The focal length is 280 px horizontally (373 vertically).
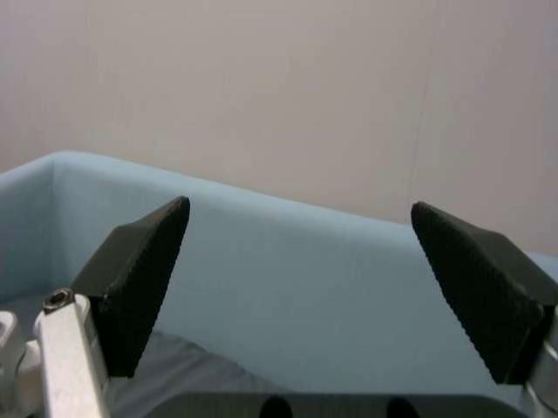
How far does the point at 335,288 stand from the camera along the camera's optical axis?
39.7cm

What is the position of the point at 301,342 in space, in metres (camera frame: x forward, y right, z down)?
(0.418, 0.036, 0.147)

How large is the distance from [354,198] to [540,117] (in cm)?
27.2

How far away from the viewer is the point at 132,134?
63.3 cm

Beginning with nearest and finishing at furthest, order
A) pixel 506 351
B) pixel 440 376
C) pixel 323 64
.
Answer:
pixel 506 351
pixel 440 376
pixel 323 64

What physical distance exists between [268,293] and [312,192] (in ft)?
0.54

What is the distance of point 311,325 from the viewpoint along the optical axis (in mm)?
410

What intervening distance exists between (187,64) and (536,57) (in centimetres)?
58.1

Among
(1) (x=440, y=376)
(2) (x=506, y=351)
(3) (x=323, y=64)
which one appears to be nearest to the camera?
(2) (x=506, y=351)

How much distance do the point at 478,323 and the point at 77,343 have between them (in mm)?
112

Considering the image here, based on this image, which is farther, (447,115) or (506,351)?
(447,115)

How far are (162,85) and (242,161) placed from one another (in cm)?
22.2

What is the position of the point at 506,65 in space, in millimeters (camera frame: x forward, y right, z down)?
(410, 337, -159)

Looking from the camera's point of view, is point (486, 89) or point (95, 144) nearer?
point (486, 89)

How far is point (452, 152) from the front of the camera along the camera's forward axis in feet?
1.44

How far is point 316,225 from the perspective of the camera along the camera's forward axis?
16.16 inches

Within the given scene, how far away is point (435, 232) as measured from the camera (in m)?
0.11

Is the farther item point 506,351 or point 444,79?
point 444,79

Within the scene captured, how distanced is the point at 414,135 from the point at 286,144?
216mm

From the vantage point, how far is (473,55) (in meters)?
0.42

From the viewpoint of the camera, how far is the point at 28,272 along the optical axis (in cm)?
57.7

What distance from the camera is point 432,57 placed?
439mm

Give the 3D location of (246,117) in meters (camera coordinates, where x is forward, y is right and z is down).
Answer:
(0.545, -0.059, -0.134)
